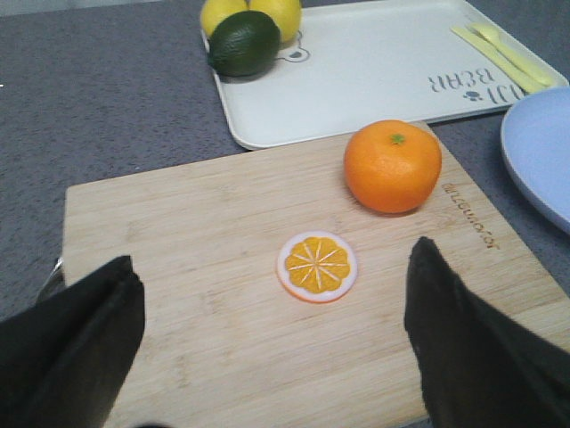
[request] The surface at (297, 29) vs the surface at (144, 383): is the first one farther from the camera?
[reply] yep
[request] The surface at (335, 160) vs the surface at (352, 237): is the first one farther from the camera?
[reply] yep
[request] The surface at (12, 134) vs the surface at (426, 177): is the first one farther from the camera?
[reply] yep
